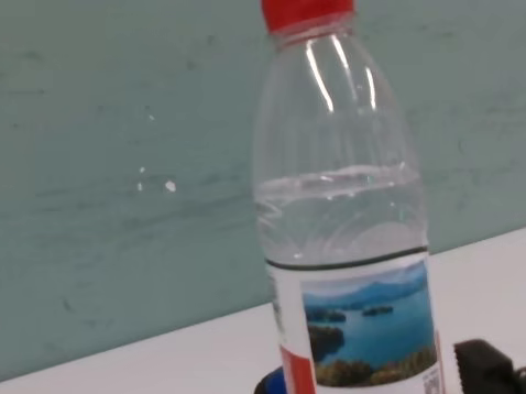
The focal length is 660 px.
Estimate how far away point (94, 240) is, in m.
0.534
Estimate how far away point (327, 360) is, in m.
0.242
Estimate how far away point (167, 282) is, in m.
0.565
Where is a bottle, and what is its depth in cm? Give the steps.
Pixel: (341, 211)
Endpoints: (261, 240), (424, 219)
Span in the image = sqrt((424 - 261)**2 + (240 - 219)**2) = 164 px
Physical span ~ 5.8 cm
Distance = focal length * physical span / span in the image = 660 * 5.8 / 164 = 23.3 cm
